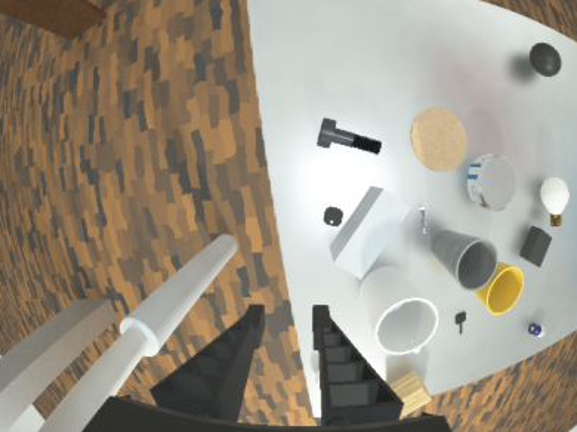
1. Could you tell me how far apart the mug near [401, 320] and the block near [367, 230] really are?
Around 0.163 m
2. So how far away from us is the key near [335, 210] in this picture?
Around 0.342 m
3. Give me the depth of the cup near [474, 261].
Around 0.294 m
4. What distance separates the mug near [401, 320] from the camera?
Around 0.332 m
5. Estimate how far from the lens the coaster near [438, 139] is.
Around 0.314 m
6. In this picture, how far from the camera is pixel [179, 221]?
Around 0.996 m
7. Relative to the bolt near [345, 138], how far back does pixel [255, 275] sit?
Around 0.714 m
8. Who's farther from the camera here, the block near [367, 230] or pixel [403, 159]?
Pixel [403, 159]
